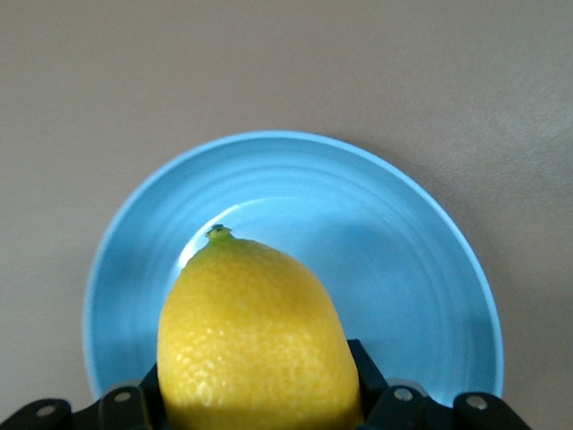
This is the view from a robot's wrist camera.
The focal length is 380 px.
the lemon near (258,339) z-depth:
11.7 cm
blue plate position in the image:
(419,269)
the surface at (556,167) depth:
16.5 cm
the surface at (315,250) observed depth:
18.6 cm
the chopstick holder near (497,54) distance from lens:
can't see any chopstick holder
